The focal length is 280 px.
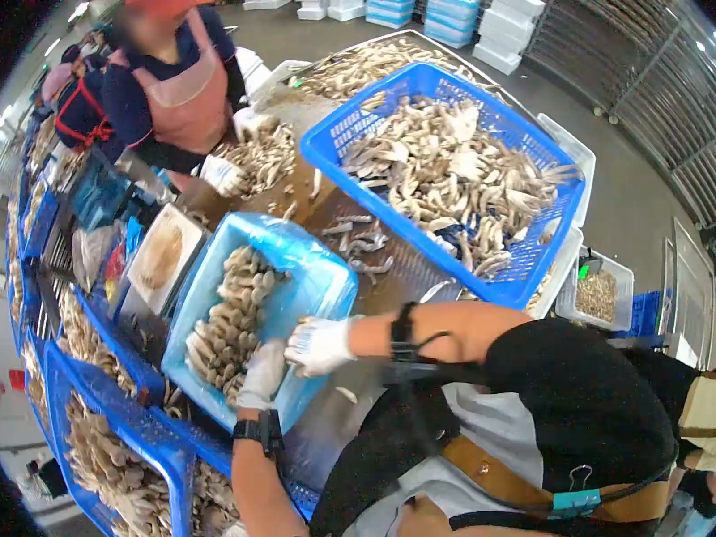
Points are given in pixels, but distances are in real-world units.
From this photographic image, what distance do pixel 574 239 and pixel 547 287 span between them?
0.26m

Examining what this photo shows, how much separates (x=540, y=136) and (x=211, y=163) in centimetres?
89.3

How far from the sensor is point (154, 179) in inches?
56.39

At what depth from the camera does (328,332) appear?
380 mm

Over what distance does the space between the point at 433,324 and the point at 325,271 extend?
0.808 ft

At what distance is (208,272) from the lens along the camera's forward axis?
0.54 metres

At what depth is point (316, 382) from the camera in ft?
1.63

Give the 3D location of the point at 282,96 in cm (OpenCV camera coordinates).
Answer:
(-29.7, -65.2, 86.8)

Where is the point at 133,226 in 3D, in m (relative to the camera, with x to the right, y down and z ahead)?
(-1.400, -0.268, 1.272)

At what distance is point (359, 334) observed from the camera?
14.26 inches

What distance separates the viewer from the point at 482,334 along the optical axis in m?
0.29

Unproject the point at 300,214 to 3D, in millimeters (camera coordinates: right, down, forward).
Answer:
(-153, -144, 711)

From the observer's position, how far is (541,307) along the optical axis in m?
0.91

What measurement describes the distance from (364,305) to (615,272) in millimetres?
1845

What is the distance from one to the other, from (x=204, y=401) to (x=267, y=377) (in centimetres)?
17.8

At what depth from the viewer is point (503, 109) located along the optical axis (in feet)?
1.92

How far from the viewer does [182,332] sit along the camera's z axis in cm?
51.3

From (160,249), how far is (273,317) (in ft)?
1.18
